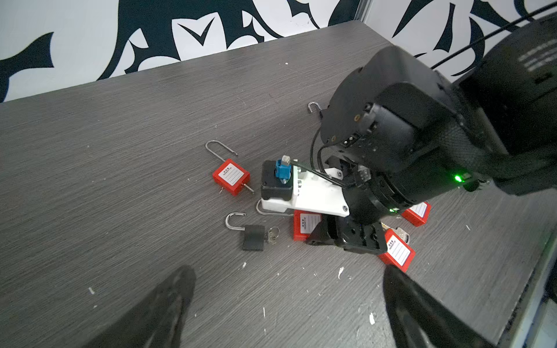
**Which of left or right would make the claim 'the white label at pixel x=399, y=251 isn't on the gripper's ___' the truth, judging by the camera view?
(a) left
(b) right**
(a) left

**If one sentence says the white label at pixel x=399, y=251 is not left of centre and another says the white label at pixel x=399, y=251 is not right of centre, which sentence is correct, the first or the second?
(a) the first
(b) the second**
(a) the first

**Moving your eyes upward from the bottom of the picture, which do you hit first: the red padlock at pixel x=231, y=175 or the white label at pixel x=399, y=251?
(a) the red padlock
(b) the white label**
(b) the white label

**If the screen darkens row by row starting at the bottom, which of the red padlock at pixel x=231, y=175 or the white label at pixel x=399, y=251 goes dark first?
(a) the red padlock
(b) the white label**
(b) the white label

